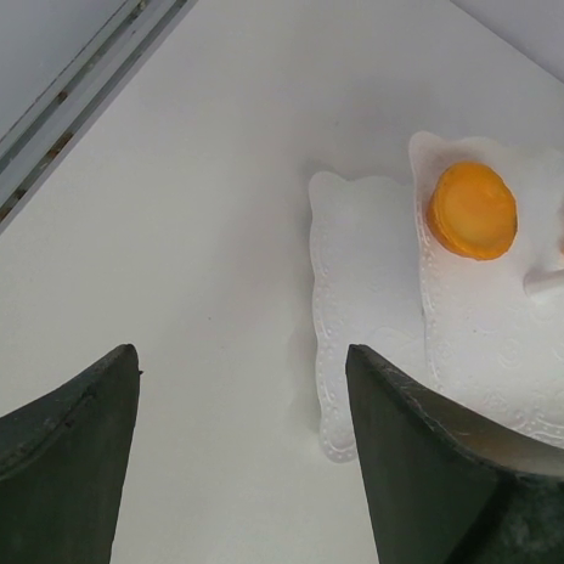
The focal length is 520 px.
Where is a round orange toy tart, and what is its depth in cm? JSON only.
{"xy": [472, 207], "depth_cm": 31.4}
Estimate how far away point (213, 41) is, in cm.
49.0
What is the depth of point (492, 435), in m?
0.08
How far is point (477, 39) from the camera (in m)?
0.56
